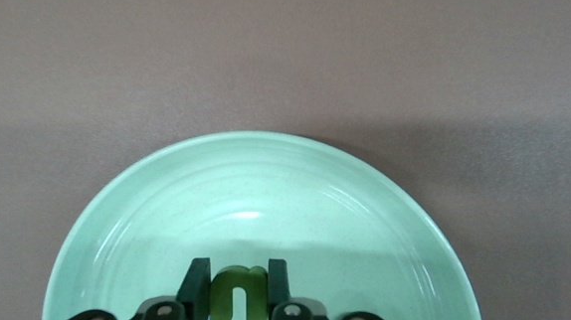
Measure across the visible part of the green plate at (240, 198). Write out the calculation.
Real size ≈ 17.1 cm
Edge pixels: (77, 221), (462, 268)
Apparent size = √((462 - 77)² + (268 - 221)²) = 388 px
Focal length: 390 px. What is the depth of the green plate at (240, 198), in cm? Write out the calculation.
Depth = focal length × real size / apparent size = 390 × 17.1 / 388 = 17.2 cm
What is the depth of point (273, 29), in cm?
19.6
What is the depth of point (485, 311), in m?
0.182
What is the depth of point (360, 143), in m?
0.190
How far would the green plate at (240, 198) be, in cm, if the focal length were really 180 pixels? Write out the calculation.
Depth = focal length × real size / apparent size = 180 × 17.1 / 388 = 7.9 cm
